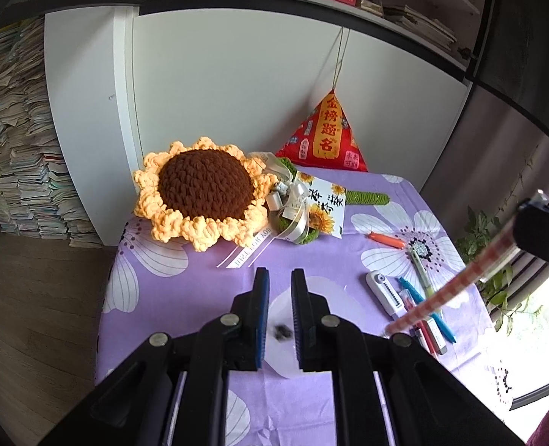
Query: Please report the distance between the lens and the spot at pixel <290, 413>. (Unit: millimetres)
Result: 172 mm
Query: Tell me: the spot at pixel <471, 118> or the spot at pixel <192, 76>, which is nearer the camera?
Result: the spot at pixel <192, 76>
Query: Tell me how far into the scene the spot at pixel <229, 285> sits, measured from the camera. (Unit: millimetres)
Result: 267 mm
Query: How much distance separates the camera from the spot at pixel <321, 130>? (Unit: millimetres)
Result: 493 mm
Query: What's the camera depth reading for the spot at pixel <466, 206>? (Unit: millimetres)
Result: 669 mm
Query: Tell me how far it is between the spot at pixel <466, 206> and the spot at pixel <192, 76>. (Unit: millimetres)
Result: 1004 mm
